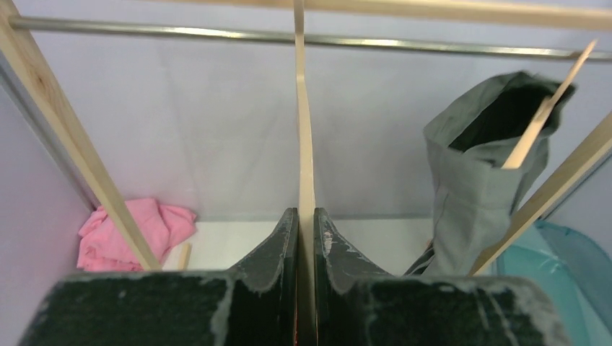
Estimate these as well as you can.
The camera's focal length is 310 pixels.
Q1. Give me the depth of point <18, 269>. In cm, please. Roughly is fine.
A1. I'd say 51 cm.

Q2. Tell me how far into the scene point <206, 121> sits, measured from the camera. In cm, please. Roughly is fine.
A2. Somewhere near 60 cm.

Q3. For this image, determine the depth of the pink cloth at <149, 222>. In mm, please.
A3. Roughly 690 mm.

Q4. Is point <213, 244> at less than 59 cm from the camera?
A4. No

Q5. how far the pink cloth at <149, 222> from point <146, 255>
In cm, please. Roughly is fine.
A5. approx 24 cm

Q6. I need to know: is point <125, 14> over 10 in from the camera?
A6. Yes

